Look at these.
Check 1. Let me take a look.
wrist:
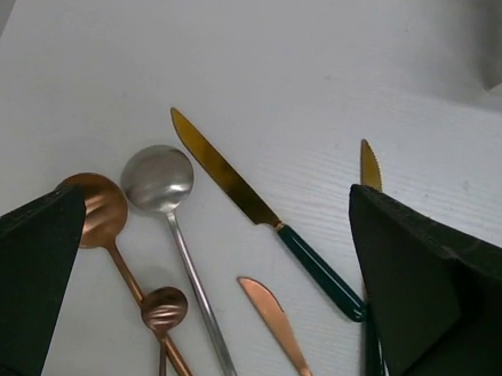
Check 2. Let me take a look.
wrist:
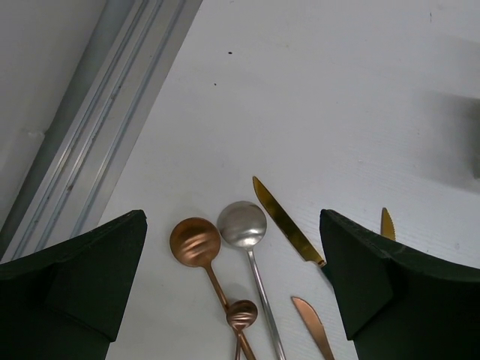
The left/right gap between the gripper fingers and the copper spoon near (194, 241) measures 0.04m to the left.
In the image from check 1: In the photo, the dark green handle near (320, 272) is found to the right of the gripper.
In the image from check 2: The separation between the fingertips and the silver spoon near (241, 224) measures 0.15m.
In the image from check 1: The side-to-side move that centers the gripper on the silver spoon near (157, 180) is 0.04m to the left.
